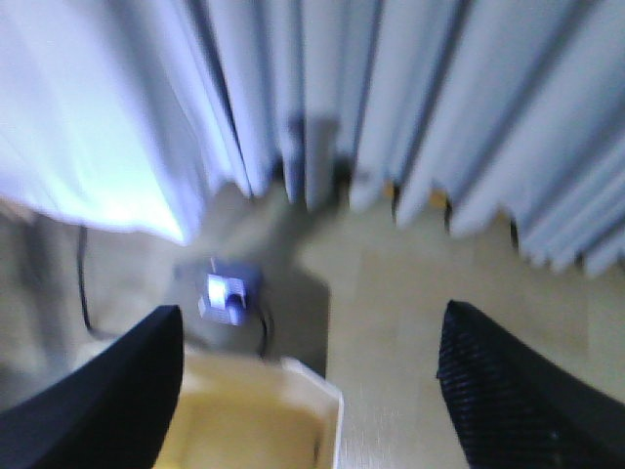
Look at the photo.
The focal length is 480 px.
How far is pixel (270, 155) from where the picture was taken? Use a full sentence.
From where the picture was taken, pixel (270, 155) is about 101.9 cm away.

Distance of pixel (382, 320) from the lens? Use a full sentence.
In camera coordinates, pixel (382, 320) has a depth of 104.6 cm.

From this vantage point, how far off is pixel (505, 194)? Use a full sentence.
The distance from the camera to pixel (505, 194) is 93.4 cm.

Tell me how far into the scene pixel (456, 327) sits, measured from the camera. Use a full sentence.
Pixel (456, 327) sits 11.0 cm from the camera.

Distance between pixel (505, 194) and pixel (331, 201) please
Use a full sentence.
The straight-line distance between pixel (505, 194) and pixel (331, 201) is 39.4 cm.

